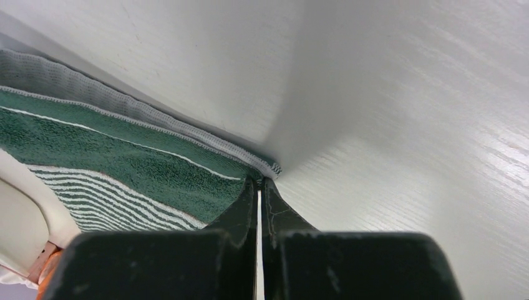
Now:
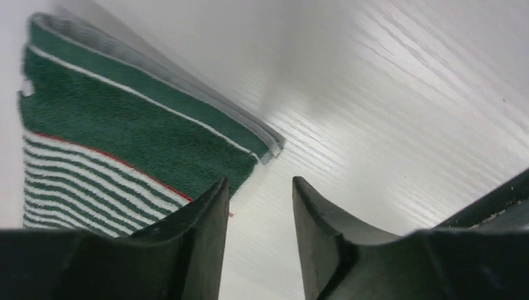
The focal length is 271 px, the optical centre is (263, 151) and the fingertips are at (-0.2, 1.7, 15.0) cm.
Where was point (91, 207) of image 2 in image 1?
[114, 212]
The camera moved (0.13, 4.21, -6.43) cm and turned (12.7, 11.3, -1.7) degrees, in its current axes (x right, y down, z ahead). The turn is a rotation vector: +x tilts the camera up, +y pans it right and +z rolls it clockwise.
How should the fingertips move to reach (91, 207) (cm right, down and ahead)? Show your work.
Same point in image 1: (114, 212)
Lens distortion: small
Corrected for the turn = (114, 212) rotated by (-12.7, -11.3, 1.7) degrees = (13, 289)
Parallax in y = 289 − 207 = 82 px
Pixels from centre = 289 − 151 = 138 px
Depth = (focal length × move down − pixels from centre × move ahead) / parallax = (271 × 4.21 − 138 × (-6.43)) / 82 = (1140.91 − (-887.34)) / 82 = 2028.25 / 82 = 24.7 cm
Right of the camera ≈ -15.8 cm
Down from the camera ≈ 5.3 cm
Offset = (right, down, depth) − fingertips = (-15.8, 5.3, 24.7) − (-0.2, 1.7, 15.0) = (-15.6, 3.6, 9.7) cm
Is that point where the fingertips would close? no
